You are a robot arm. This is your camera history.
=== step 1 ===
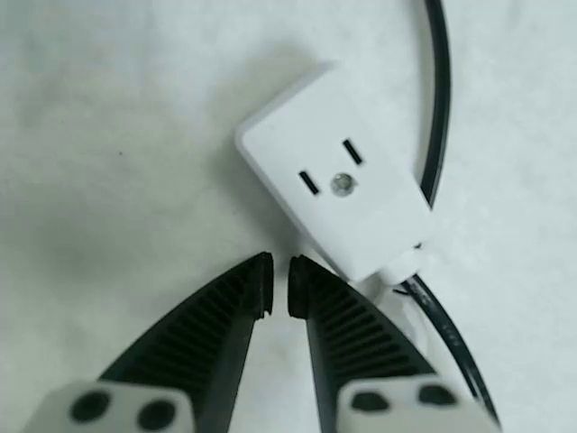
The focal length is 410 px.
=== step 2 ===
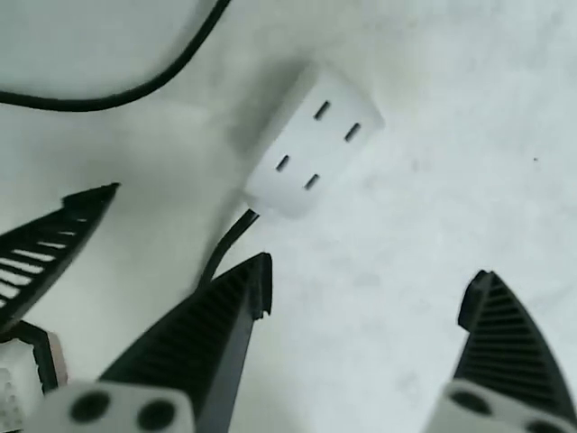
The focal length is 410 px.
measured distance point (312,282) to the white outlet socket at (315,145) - 2.5 inches.
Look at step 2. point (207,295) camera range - 4.4 inches.
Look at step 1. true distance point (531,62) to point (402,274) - 2.8 inches.
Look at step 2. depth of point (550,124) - 5.7 inches.
